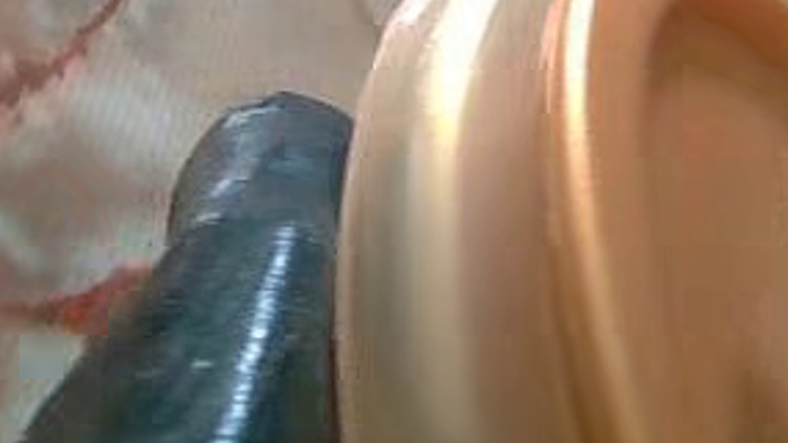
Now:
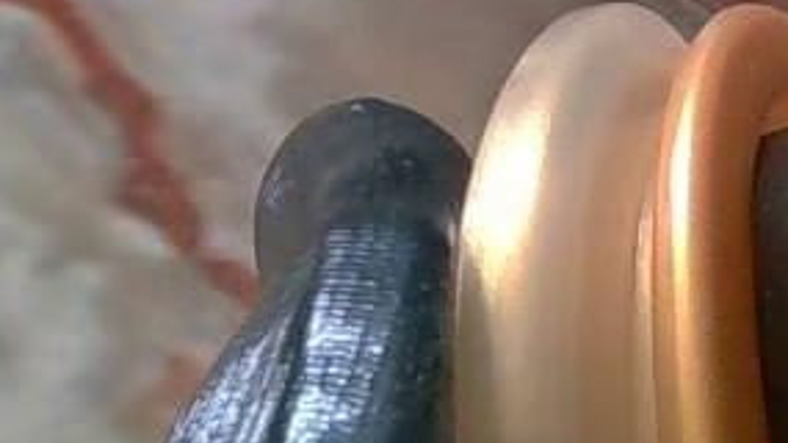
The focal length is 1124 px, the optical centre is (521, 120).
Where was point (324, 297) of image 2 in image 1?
on the gripper
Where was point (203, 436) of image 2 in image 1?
on the gripper
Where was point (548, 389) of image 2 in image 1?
moved
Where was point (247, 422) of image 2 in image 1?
on the gripper
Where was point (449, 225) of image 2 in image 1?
on the gripper
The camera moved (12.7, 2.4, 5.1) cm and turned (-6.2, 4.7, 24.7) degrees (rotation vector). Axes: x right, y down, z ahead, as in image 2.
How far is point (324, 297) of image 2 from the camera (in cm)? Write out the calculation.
Match in image 1: it moves with the camera, so can't triangulate
Depth ≈ 6.9 cm
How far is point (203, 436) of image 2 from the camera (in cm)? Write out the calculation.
Match in image 1: it moves with the camera, so can't triangulate
Depth ≈ 6.4 cm
